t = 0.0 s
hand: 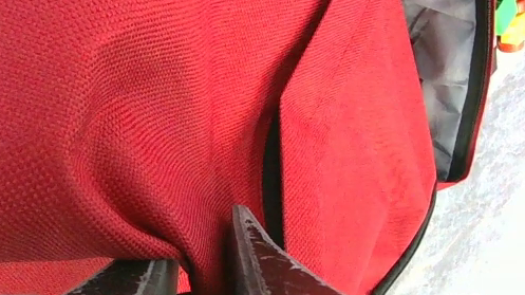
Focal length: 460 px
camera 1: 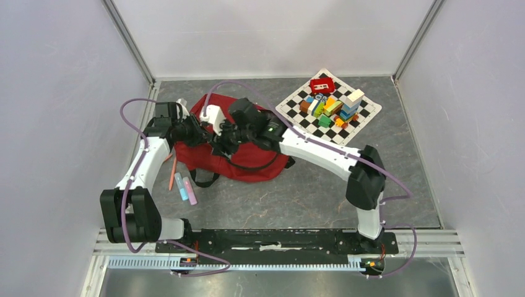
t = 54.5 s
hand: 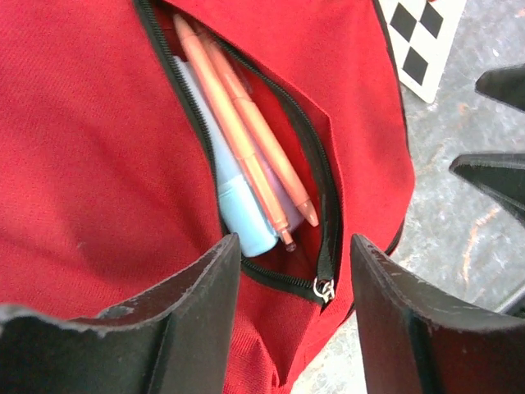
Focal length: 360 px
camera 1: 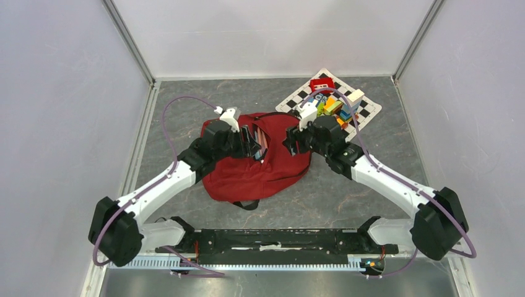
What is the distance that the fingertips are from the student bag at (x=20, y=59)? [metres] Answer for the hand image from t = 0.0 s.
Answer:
0.076 meters
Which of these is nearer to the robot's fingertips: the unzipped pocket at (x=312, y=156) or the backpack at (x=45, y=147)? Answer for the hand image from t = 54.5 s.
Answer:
The unzipped pocket
